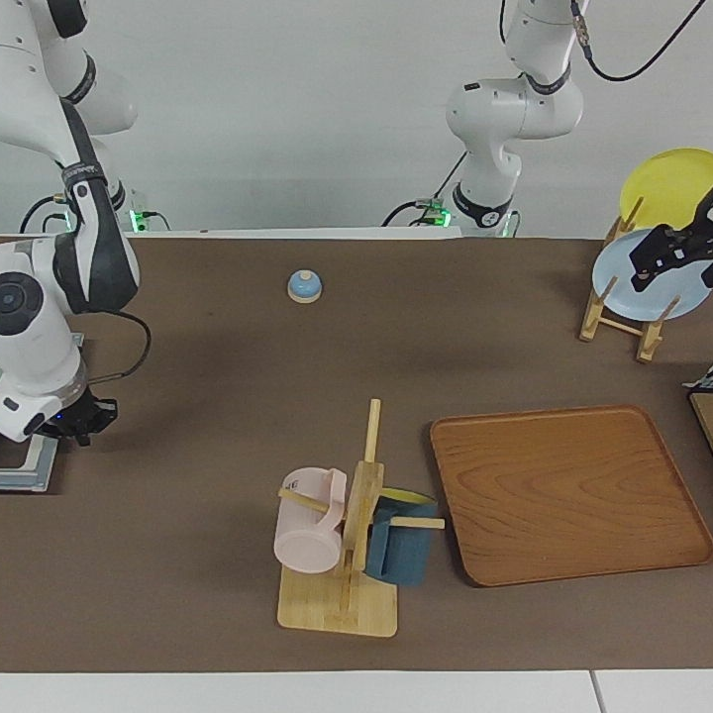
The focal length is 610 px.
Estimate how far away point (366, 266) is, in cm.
120.7
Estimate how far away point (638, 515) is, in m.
0.909
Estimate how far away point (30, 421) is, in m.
0.718
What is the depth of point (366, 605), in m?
0.823
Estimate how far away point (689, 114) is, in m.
1.760
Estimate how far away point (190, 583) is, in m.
0.847
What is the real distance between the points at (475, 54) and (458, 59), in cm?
4.3
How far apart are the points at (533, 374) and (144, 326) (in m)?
0.695
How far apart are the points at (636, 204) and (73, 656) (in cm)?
119.9
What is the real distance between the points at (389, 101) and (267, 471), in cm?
119.7
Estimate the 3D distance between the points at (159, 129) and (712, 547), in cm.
159.0
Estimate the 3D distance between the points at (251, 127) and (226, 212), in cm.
32.4
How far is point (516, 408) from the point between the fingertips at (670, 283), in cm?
32.1
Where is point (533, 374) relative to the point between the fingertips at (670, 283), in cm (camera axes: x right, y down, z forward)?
-5.3, 12.2, 29.3
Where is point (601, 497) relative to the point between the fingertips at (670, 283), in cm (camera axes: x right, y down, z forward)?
-0.2, 30.5, 16.4
